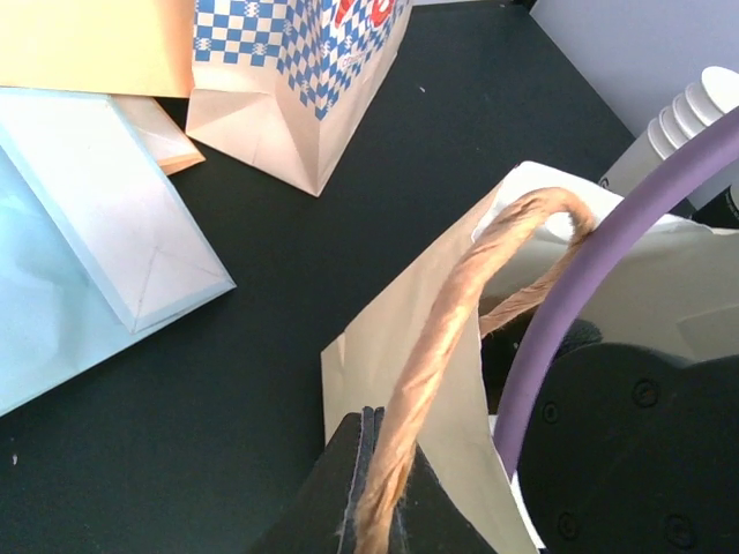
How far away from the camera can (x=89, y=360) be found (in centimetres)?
33.5

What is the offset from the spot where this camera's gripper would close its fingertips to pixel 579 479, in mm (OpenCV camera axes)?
(50, 16, 14)

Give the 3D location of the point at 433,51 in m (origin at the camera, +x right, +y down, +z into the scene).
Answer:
(0.089, -0.328, 0.647)

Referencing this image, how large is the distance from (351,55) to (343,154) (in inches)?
5.64

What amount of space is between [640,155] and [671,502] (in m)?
0.528

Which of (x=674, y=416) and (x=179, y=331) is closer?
(x=674, y=416)

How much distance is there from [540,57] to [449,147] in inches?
11.87

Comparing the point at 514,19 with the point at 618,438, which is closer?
the point at 618,438

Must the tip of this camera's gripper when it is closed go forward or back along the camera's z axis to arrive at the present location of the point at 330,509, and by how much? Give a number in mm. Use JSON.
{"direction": "back", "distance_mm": 38}

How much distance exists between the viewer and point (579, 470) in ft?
0.362

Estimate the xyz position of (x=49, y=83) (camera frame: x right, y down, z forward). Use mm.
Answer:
(-252, -154, 351)

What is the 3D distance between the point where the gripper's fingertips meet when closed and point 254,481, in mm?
292

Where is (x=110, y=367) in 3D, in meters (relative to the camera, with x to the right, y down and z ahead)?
(-0.204, 0.069, 0.352)

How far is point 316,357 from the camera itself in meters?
0.402

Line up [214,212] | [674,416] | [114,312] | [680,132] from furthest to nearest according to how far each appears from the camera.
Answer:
[680,132], [214,212], [114,312], [674,416]

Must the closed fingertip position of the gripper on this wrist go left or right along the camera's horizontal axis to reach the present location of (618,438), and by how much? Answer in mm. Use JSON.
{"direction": "right", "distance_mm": 56}

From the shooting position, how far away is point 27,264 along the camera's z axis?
33.0 cm

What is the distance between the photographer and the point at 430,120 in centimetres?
57.8

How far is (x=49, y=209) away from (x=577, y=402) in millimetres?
352

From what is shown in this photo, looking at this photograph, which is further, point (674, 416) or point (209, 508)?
point (209, 508)

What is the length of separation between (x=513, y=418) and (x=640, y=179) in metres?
0.513

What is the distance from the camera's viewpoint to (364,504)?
6.8 cm

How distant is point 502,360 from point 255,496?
0.225 metres

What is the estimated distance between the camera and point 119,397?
0.345 metres

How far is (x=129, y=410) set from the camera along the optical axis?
34.3 cm

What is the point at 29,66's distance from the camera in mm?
335

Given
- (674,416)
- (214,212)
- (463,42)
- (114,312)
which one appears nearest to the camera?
(674,416)
